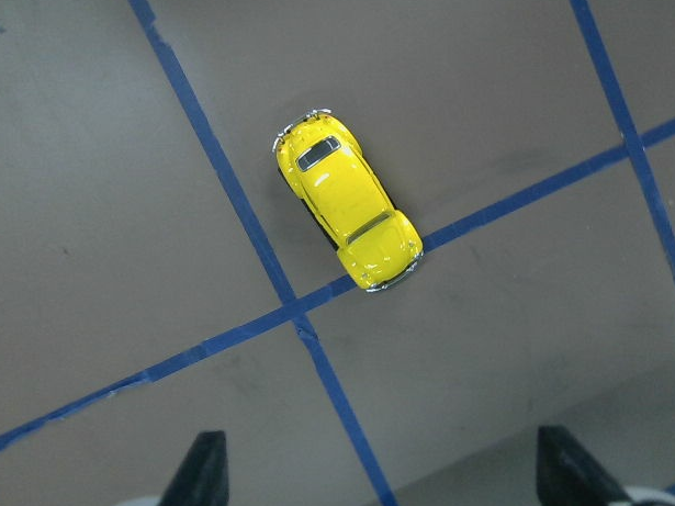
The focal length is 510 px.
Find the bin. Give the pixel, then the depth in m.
I'd need a view that shows the bin, and this one doesn't.
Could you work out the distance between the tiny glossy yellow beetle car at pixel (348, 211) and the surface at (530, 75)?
About 0.144 meters.
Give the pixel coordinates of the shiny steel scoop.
There isn't a shiny steel scoop in this view.
